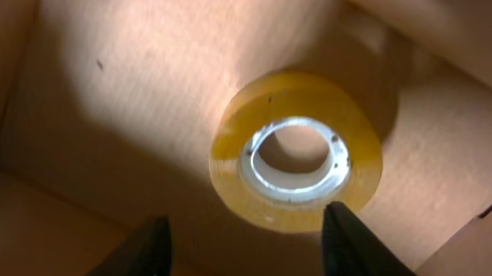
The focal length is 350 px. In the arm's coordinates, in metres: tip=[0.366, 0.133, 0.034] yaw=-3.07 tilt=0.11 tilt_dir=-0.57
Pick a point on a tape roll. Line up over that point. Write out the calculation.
Tape roll: pixel (296, 149)
Spot straight below the gripper: (244, 183)
Error right in the picture ≈ 0.019 m
Error up in the picture ≈ 0.007 m
Picture right, in the arm's axes = (cos(yaw), sin(yaw)) = (cos(-3.07), sin(-3.07)) = (-0.997, -0.072)
Picture up, in the arm's axes = (-sin(yaw), cos(yaw)) = (0.072, -0.997)
Move = error right × picture right + error up × picture up = 0.019 × (-0.997, -0.072) + 0.007 × (0.072, -0.997) = (-0.018, -0.008) m
New position = tip + move = (0.366, 0.133) + (-0.018, -0.008) = (0.348, 0.125) m
Length of the move = √((-0.018)² + (-0.008)²) = 0.01970 m
Lined up before moving (within 0.02 m)? 0.01970 < 0.02, so yes
